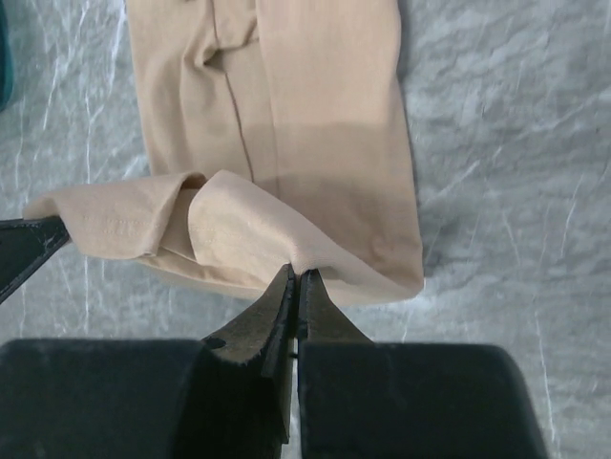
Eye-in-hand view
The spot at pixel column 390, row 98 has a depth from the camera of 251mm.
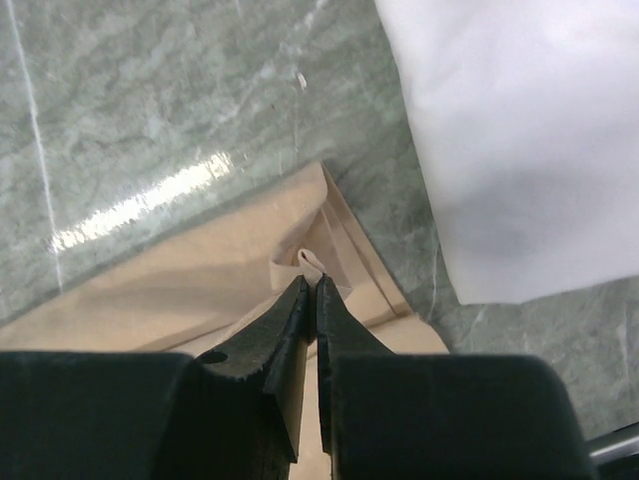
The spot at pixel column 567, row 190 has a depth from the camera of 176mm.
